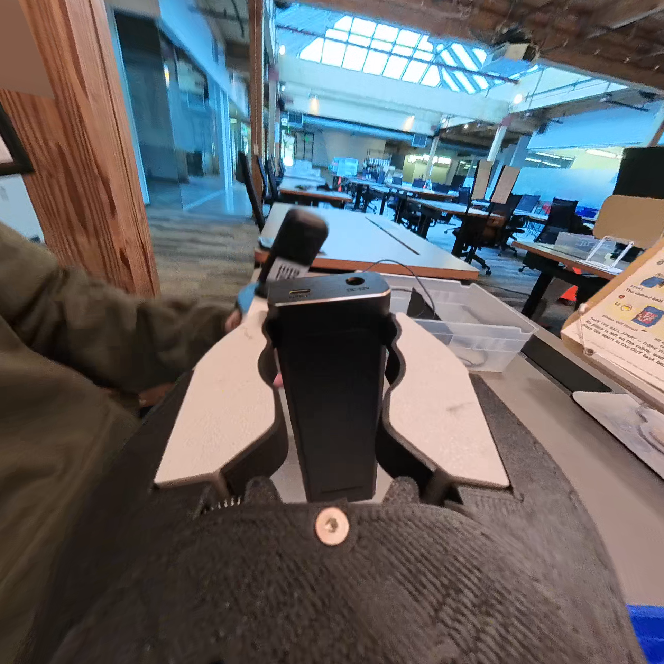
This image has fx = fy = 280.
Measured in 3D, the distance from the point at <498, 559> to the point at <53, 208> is thirty-eight inches.
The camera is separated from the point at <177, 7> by one hundred fifty-five inches.
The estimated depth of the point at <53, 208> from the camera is twenty-six inches.
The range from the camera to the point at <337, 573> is two inches.
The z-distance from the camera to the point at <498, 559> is two inches.
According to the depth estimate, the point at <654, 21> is one hundred fifty-two inches from the camera.
